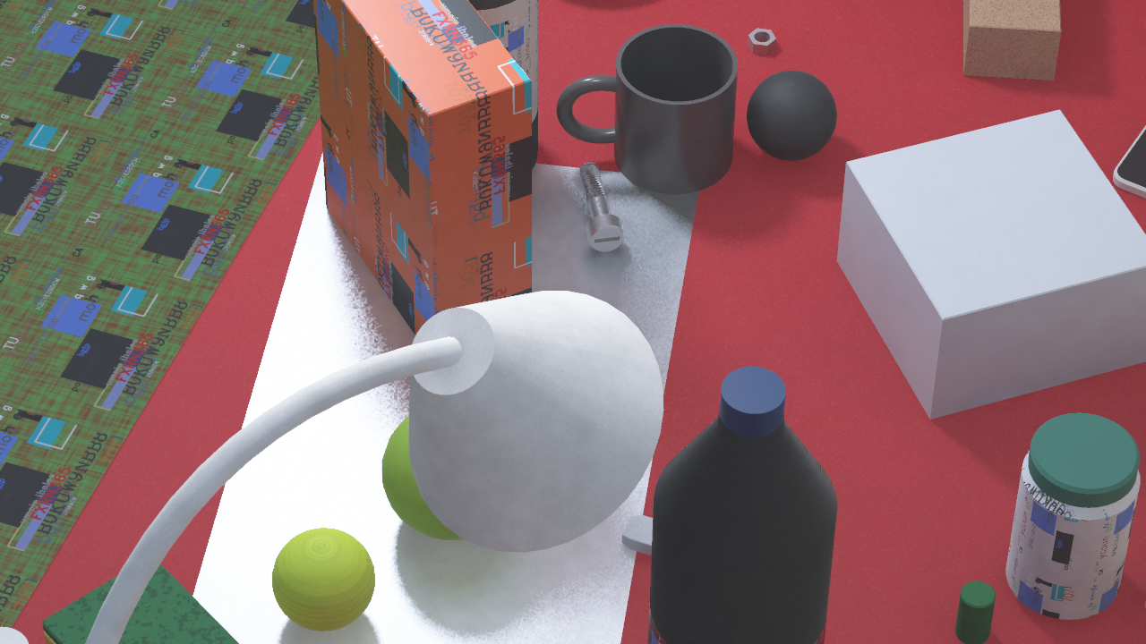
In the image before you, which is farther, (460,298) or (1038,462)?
(460,298)

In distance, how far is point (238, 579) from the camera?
6.038ft

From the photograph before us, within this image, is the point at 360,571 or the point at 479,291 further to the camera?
the point at 479,291

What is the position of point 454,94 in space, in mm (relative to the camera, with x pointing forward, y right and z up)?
(1824, -66, 126)

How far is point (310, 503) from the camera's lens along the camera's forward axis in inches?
74.01

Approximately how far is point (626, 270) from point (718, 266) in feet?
0.186

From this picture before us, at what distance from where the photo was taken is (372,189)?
1.950 m

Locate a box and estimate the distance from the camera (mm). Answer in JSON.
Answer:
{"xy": [995, 262], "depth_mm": 1900}

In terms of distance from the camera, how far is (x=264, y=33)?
3500 mm

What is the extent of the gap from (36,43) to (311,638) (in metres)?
1.790

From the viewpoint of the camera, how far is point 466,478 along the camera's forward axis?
1443mm

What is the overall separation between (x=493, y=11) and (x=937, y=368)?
338 mm

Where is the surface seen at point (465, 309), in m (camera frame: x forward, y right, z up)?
(1.417, -0.046, 0.005)

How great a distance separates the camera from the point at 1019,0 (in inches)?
83.75

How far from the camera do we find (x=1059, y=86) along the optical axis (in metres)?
2.134

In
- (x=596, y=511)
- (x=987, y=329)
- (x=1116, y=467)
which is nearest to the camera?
(x=596, y=511)

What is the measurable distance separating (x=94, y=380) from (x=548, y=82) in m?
1.126

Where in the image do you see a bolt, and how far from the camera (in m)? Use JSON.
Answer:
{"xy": [602, 221], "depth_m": 2.011}

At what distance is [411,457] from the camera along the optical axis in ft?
4.907
